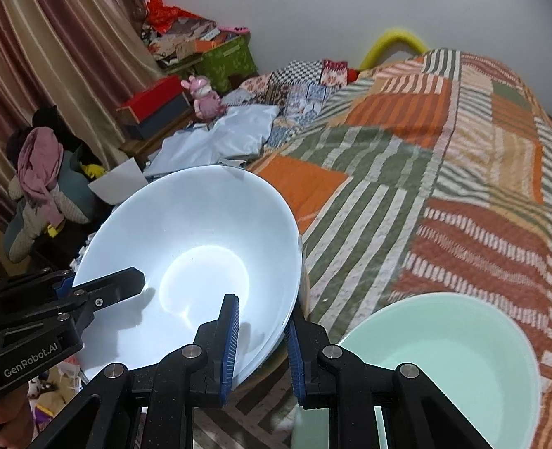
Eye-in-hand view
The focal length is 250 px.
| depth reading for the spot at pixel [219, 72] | 129.0 centimeters. |
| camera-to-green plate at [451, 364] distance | 13.3 centimeters. |
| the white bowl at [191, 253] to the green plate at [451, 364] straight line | 20.9 centimeters. |
